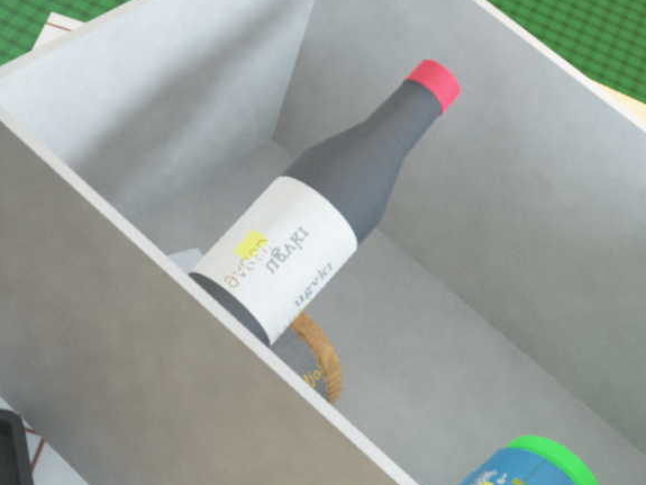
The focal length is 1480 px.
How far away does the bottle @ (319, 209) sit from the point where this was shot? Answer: around 80.5 centimetres
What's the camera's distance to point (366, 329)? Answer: around 98.7 centimetres
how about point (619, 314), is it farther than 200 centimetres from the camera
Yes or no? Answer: no
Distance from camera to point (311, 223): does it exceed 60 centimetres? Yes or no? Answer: yes
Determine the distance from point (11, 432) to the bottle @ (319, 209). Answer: around 22.7 centimetres
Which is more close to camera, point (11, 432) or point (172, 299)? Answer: point (172, 299)
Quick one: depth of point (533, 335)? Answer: around 99.3 centimetres
